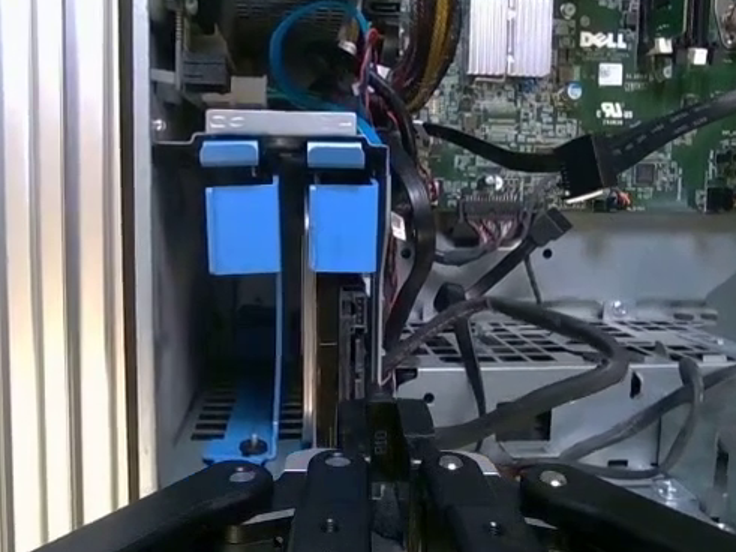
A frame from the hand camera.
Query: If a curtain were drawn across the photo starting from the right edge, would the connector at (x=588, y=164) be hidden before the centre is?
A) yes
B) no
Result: A) yes
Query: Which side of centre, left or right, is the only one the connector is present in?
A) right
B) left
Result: A) right
